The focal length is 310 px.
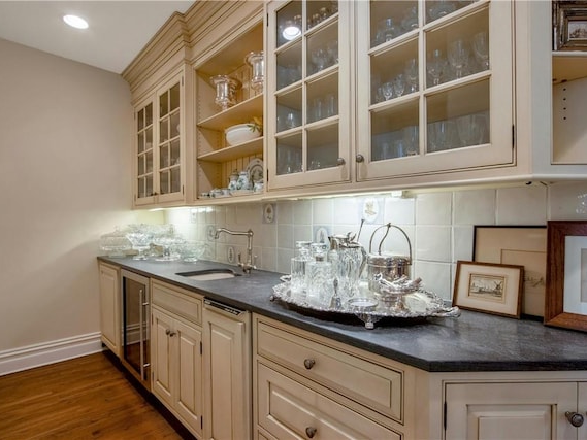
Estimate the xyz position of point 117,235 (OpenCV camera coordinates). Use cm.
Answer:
(-162, 14, 293)

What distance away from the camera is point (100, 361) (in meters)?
2.67

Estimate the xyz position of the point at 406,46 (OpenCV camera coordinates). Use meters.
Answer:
(0.40, -0.61, 1.08)

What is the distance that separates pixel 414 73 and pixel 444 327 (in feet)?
2.80

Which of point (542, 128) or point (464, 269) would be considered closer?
point (542, 128)

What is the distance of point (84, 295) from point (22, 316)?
1.37 ft

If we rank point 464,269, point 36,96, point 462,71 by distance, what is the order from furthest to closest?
point 36,96, point 464,269, point 462,71

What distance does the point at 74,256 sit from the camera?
2763mm

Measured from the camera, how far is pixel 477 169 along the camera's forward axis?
2.91ft

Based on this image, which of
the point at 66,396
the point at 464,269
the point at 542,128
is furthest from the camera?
the point at 66,396

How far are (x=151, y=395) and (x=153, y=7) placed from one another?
2475mm

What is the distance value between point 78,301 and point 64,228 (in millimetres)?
650

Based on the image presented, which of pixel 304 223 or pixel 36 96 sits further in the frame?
pixel 36 96

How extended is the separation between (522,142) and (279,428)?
1185mm

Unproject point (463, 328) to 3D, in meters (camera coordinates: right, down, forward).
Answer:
(0.51, 0.33, 0.92)

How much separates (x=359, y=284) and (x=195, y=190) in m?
1.42

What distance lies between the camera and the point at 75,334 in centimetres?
277

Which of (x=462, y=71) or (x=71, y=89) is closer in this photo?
(x=462, y=71)

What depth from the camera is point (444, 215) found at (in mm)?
1221

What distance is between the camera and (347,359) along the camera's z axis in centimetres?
88

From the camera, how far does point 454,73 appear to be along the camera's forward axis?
98cm

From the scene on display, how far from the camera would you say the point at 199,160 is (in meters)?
2.24

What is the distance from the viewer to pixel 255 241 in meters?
2.12
